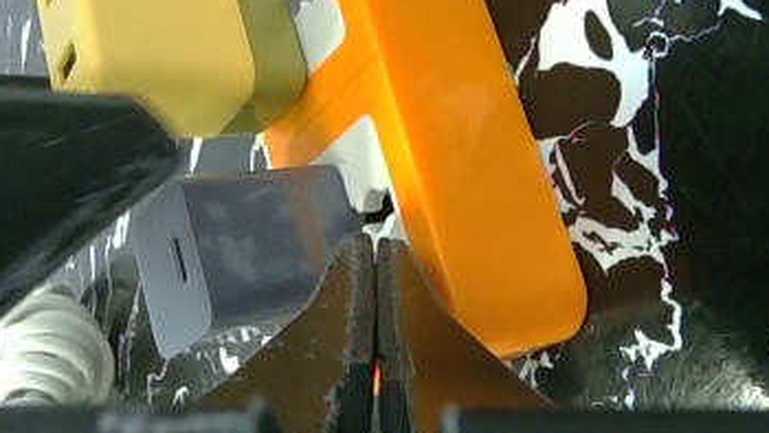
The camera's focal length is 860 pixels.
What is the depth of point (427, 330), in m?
0.10
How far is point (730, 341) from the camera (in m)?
0.14
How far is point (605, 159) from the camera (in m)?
0.15
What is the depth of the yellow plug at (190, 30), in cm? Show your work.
True span ≈ 5.0 cm
Edges: (41, 16), (297, 40)
Apparent span = √((297 − 41)² + (40 − 16)²) = 257 px
Distance from the camera = focal length × true span ÷ apparent span = 860 × 5.0 ÷ 257 = 16.7 cm
